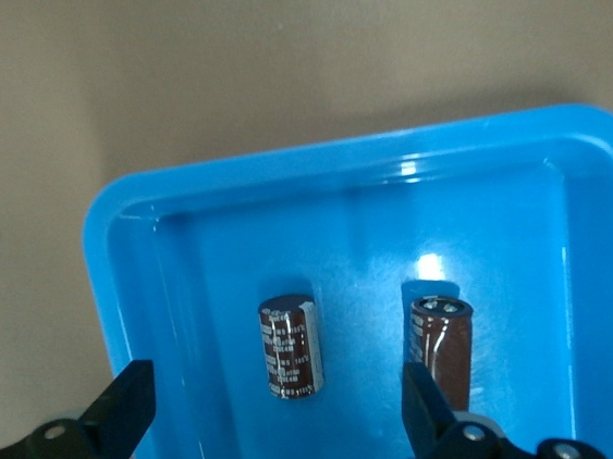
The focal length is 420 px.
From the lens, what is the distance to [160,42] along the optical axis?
0.713ft

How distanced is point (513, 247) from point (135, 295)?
0.198m

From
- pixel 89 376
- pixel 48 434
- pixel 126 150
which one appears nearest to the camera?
pixel 48 434

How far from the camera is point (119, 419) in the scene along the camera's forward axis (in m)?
0.123

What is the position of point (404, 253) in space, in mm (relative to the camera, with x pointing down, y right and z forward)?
(13, 51, 221)

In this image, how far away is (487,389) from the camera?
0.756 feet

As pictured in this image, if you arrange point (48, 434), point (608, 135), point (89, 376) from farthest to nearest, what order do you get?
point (89, 376), point (608, 135), point (48, 434)

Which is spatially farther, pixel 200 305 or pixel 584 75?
pixel 200 305

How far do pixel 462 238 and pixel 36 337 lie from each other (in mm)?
258

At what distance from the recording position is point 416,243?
219 millimetres

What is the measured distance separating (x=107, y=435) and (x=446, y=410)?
95 millimetres

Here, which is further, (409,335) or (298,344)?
(409,335)

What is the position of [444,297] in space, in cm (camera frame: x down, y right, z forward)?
(3.5, 7.2, 21.9)

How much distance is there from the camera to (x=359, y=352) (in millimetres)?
234

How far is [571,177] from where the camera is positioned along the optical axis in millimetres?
201

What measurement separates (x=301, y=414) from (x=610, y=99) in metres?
0.230

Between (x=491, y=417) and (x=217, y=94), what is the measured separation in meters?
0.230

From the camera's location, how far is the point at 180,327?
242mm

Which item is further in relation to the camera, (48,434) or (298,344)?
(298,344)

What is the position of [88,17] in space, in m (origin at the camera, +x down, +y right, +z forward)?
(-0.112, -0.115, 0.219)

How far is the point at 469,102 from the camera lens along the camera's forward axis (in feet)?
0.676

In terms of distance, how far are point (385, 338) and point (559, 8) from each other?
183 mm

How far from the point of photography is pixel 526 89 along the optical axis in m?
0.202
